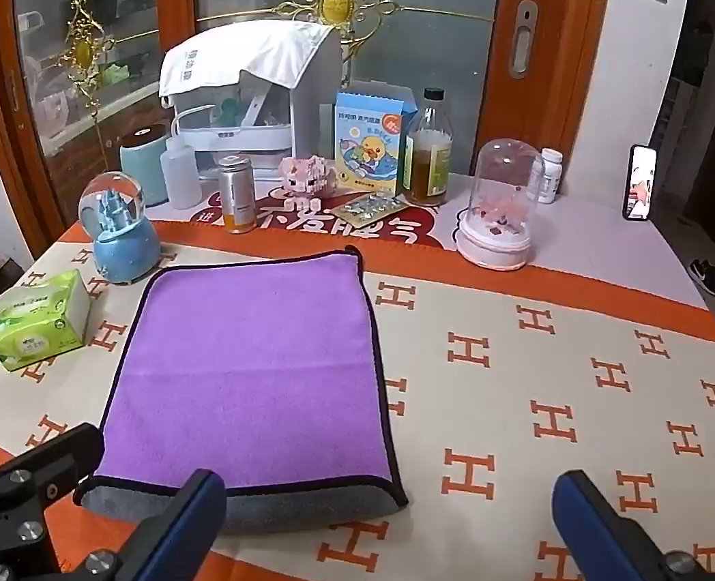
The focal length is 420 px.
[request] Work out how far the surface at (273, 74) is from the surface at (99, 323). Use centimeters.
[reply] ~44.1 centimeters
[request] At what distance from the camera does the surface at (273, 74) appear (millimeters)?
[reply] ~587 millimeters
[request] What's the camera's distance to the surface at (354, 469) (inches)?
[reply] ~12.8 inches
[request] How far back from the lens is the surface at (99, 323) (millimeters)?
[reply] ~467 millimeters
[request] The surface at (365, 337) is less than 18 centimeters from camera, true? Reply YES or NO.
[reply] NO
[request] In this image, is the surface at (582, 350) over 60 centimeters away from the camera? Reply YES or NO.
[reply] NO
